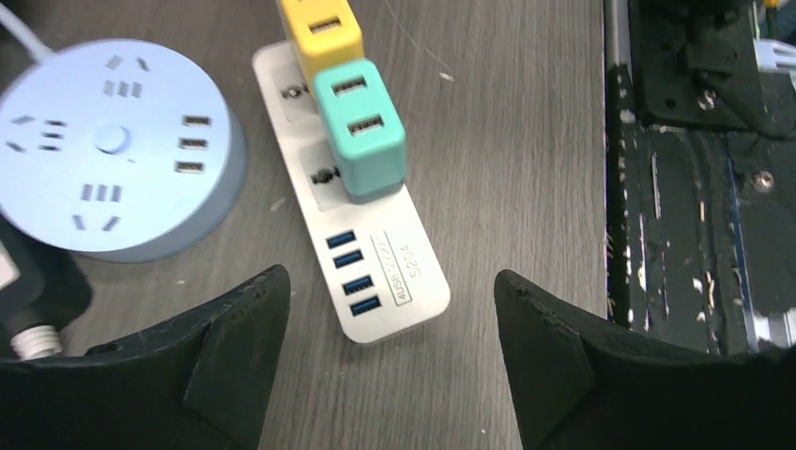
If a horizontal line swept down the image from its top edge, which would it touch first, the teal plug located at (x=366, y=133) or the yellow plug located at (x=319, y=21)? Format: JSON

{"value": "the yellow plug"}

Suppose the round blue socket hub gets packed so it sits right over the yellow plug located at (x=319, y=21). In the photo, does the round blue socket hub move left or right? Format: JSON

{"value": "right"}

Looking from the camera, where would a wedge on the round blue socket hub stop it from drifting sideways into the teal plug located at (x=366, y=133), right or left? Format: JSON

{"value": "right"}

